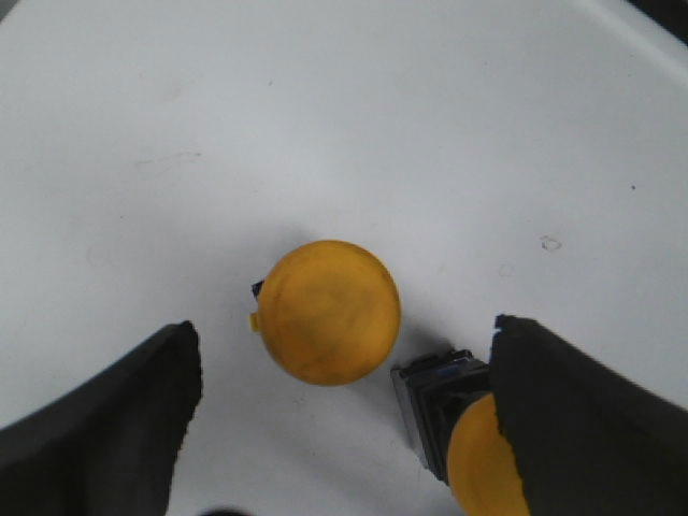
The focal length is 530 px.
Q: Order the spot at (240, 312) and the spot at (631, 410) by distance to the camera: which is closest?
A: The spot at (631, 410).
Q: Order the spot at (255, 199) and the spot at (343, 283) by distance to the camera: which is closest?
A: The spot at (343, 283).
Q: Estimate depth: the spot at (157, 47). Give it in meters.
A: Around 0.213 m.
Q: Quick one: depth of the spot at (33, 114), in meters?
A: Around 0.204 m.
